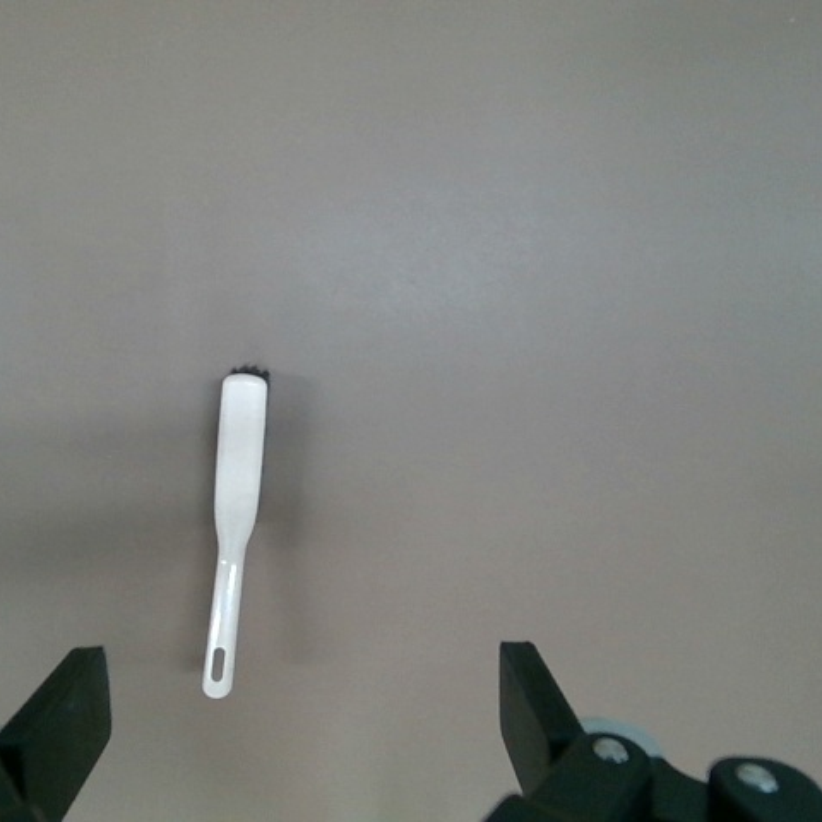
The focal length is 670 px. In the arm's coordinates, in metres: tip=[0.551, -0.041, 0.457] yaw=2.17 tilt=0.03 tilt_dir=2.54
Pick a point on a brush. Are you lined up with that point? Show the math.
Brush: pixel (237, 514)
Spot straight below the gripper: (320, 425)
Gap right in the picture: about -0.075 m
Gap up in the picture: about -0.072 m
Picture right, in the arm's axes = (cos(yaw), sin(yaw)) = (cos(2.17), sin(2.17)) = (-0.564, 0.826)
Picture up, in the arm's axes = (-sin(yaw), cos(yaw)) = (-0.826, -0.564)
Move = gap right * picture right + gap up * picture up = -0.075 * (-0.564, 0.826) + (-0.072) * (-0.826, -0.564) = (0.102, -0.021) m
Goal = tip + move = (0.551, -0.041) + (0.102, -0.021) = (0.653, -0.062) m
Distance to move = sqrt(0.102^2 + (-0.021)^2) = 0.104 m
Lined up (within 0.02 m)? 0.104 >= 0.02, so no
